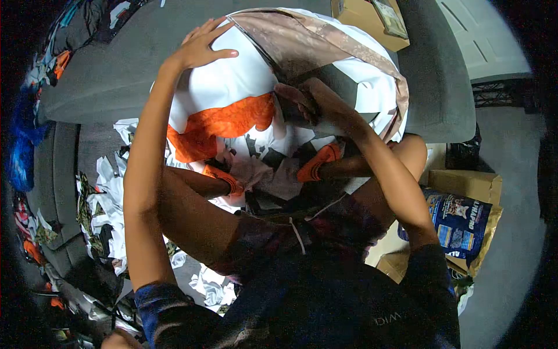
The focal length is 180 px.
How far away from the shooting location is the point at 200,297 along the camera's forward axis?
0.79m

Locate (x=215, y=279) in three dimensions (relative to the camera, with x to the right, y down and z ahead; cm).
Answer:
(-31.5, 50.8, 74.7)

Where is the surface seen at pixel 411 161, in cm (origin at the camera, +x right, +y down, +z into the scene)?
(35.7, -4.5, 38.2)

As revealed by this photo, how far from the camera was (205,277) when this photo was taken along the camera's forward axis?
28.68 inches

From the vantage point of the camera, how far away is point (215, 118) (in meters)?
0.47

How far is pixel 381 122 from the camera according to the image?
0.36 m

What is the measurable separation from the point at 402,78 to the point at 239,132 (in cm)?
52.7

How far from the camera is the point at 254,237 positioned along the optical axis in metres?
0.38

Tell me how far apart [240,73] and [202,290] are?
951 mm

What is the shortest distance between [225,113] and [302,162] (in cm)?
40.4

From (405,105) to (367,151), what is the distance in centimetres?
20.3

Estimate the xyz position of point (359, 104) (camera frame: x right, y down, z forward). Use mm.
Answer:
(179, -163, 343)

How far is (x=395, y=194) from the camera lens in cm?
24.9

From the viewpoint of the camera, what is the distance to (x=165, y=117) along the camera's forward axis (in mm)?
227

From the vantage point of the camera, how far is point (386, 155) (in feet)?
0.82

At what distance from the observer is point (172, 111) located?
0.37 meters
